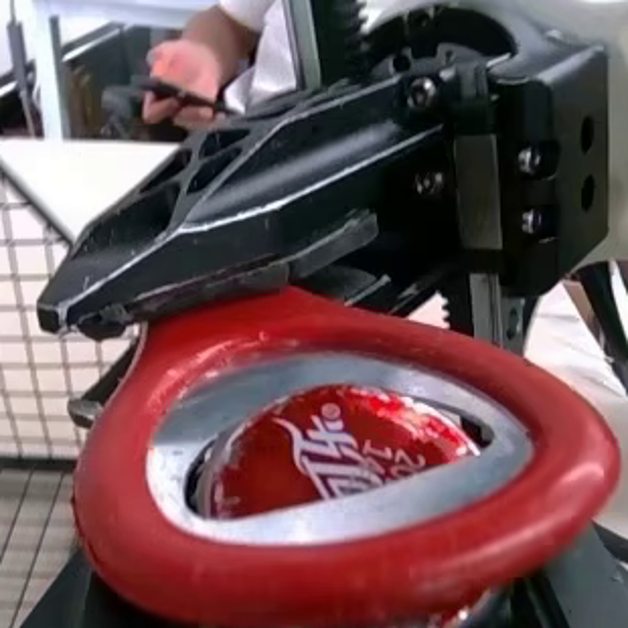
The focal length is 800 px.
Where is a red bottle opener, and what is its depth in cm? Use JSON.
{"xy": [402, 552], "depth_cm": 5.7}
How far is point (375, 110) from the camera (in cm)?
11.6
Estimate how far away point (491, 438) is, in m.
0.069
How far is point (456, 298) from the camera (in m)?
0.138
